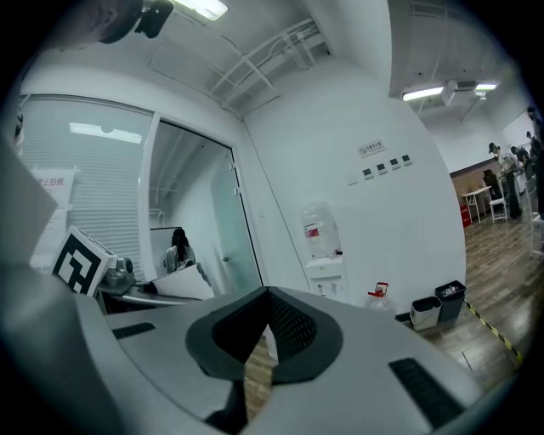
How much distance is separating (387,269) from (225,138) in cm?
215.1

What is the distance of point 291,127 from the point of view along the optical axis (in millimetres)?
1305

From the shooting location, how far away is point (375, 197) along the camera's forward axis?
929mm

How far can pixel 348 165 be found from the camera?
103.3 cm

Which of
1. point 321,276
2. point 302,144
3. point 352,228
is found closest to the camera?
point 321,276

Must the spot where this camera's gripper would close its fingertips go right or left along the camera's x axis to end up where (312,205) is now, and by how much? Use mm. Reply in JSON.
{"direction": "right", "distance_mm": 337}

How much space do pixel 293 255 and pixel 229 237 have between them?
87.9 centimetres

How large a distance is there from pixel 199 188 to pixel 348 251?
251.8cm

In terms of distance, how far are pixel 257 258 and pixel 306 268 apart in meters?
0.487

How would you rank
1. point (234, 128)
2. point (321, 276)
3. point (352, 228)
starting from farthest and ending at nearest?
point (234, 128) → point (352, 228) → point (321, 276)

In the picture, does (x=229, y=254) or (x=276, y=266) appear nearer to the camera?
(x=276, y=266)

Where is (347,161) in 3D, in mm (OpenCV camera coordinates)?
(706, -547, 1038)

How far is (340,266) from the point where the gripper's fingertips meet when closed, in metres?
0.943

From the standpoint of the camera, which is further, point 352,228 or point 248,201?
point 248,201

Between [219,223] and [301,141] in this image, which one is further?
[219,223]

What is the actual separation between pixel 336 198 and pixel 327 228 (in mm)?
349

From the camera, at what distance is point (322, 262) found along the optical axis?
0.930 metres

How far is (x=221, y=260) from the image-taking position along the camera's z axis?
1851 millimetres

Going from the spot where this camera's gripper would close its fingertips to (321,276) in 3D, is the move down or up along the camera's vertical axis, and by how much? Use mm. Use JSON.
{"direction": "down", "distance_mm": 391}

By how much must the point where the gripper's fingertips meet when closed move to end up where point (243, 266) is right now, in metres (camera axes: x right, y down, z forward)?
(-0.343, 0.532, 1.425)

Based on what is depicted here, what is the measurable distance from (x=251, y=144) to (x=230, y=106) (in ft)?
2.395

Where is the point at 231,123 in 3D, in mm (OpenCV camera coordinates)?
(-553, -1330, 1495)

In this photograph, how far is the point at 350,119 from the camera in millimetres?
976

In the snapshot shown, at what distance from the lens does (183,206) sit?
8.537ft

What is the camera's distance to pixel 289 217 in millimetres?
1348

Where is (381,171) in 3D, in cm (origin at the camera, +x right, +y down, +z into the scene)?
(96.3, -42.6, 88.8)

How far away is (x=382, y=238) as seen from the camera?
2.943 feet
